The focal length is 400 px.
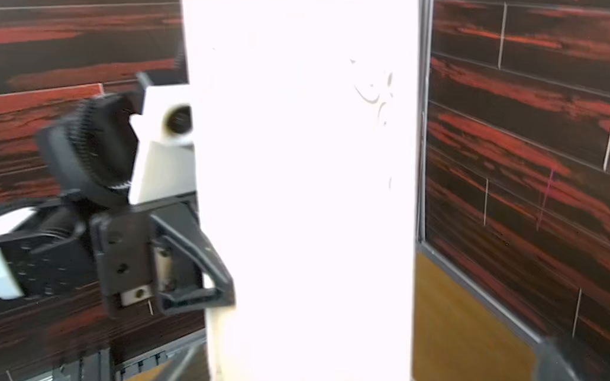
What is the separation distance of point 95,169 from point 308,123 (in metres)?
0.238

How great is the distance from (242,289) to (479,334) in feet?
2.339

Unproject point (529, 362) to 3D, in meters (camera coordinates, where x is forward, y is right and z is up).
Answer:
(0.740, 0.426, -0.301)

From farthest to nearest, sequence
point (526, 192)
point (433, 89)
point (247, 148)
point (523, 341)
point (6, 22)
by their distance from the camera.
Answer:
point (433, 89) > point (523, 341) > point (526, 192) > point (6, 22) > point (247, 148)

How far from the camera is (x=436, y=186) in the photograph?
3.181 feet

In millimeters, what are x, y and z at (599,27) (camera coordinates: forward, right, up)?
(507, 433, 222)

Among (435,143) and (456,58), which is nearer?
(456,58)

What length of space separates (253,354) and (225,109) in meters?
0.138

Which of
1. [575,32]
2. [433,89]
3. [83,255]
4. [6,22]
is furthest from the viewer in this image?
[433,89]

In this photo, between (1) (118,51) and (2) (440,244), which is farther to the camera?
(2) (440,244)

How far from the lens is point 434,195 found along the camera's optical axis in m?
0.985

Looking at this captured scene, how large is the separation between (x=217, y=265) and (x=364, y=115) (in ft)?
0.576

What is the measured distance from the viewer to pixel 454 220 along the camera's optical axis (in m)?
0.935

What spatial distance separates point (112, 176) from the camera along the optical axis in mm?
335

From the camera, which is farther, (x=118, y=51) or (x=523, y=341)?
(x=523, y=341)

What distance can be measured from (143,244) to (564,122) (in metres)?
0.634

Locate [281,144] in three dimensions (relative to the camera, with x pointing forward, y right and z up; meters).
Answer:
(0.172, -0.009, 0.019)

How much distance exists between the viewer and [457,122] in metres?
0.839

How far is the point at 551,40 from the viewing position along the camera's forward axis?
1.915 feet

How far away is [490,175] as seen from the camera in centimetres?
78.9

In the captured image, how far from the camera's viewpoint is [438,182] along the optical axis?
96.0cm

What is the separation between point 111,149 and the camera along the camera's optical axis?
33.0 cm

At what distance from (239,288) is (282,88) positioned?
0.443 feet
